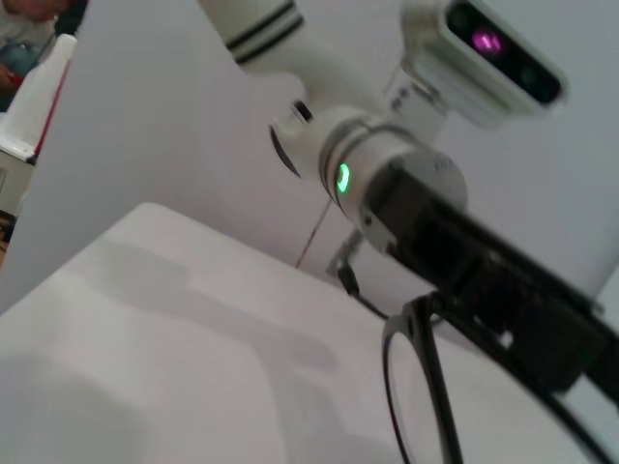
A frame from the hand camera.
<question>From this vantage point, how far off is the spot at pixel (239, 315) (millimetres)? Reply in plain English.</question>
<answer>That's 541 mm.</answer>
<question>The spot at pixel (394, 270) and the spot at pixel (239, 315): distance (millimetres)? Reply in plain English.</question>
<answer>They're about 266 mm apart.</answer>
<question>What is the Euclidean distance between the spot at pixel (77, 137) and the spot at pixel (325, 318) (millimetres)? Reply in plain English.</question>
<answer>About 361 mm.</answer>
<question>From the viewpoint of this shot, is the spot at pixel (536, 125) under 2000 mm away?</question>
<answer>Yes.</answer>
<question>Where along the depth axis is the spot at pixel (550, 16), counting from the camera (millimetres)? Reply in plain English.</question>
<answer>It's about 665 mm away.</answer>
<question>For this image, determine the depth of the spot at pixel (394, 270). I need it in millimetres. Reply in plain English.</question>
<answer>About 744 mm.</answer>
